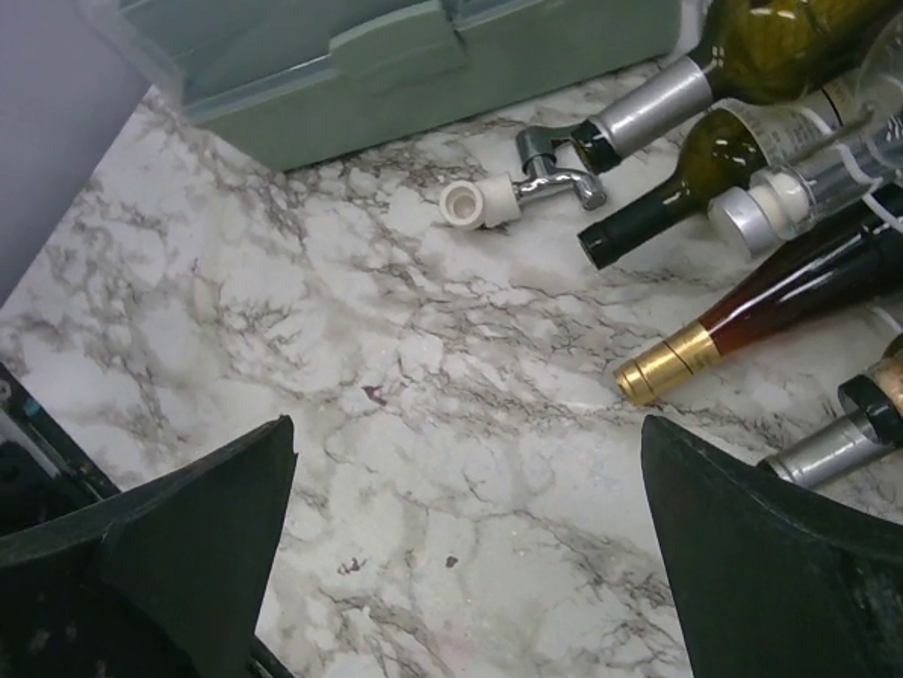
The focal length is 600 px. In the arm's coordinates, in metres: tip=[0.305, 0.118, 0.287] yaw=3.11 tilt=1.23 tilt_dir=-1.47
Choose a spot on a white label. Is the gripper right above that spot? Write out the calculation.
White label: at (781, 130)
Where the gripper would land: (628, 510)
Gap right in the image ≈ 0.121 m
Gap up in the image ≈ 0.204 m
Image right, in the arm's axes = (cos(yaw), sin(yaw)) = (cos(3.11), sin(3.11)) = (-1.000, 0.032)
Image up, in the arm's axes = (-sin(yaw), cos(yaw)) = (-0.032, -1.000)
Move = gap right × image right + gap up × image up = 0.121 × (-1.000, 0.032) + 0.204 × (-0.032, -1.000) = (-0.128, -0.200) m
Target = tip + move = (0.305, 0.118) + (-0.128, -0.200) = (0.177, -0.082) m
Length of the move = √((-0.128)² + (-0.200)²) = 0.237 m
Lined up (within 0.02 m)? 0.237 ≥ 0.02, so no
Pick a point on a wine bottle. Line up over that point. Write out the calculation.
Wine bottle: at (741, 138)
Where the gripper would land: (628, 510)
Gap right in the image ≈ 0.099 m
Gap up in the image ≈ 0.208 m
Image right, in the arm's axes = (cos(yaw), sin(yaw)) = (cos(3.11), sin(3.11)) = (-1.000, 0.032)
Image up, in the arm's axes = (-sin(yaw), cos(yaw)) = (-0.032, -1.000)
Move = gap right × image right + gap up × image up = 0.099 × (-1.000, 0.032) + 0.208 × (-0.032, -1.000) = (-0.106, -0.205) m
Target = tip + move = (0.305, 0.118) + (-0.106, -0.205) = (0.199, -0.087) m
Length of the move = √((-0.106)² + (-0.205)²) = 0.231 m
Lined up already (within 0.02 m)? 0.231 ≥ 0.02, so no
